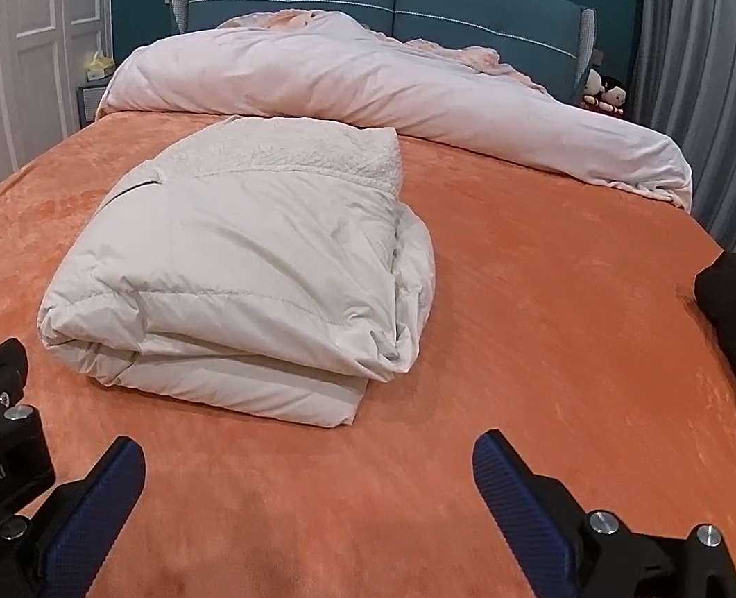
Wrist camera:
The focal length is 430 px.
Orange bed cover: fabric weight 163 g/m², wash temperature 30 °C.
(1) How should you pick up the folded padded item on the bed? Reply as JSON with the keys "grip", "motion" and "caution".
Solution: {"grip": "pinch through several folded layers together", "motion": "lift slowly and keep it level", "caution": "avoid snagging the fabric or letting it unfold"}
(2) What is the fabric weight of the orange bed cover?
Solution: The orange bed cover's fabric weight is 163 g/m².
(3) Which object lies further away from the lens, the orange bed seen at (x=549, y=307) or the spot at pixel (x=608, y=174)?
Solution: the spot at pixel (x=608, y=174)
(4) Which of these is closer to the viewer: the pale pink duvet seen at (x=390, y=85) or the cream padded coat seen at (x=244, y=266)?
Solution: the cream padded coat
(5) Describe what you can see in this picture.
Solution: A folded cream padded item lies on a bed with an orange cover, with a pale pink duvet bunched up near a teal headboard and two gripper fingers in the foreground.
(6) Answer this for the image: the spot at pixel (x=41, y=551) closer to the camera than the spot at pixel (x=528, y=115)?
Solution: yes
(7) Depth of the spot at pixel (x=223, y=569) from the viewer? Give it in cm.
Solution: 20.6 cm
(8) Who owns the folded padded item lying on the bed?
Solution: I can't tell from the photo who owns it.
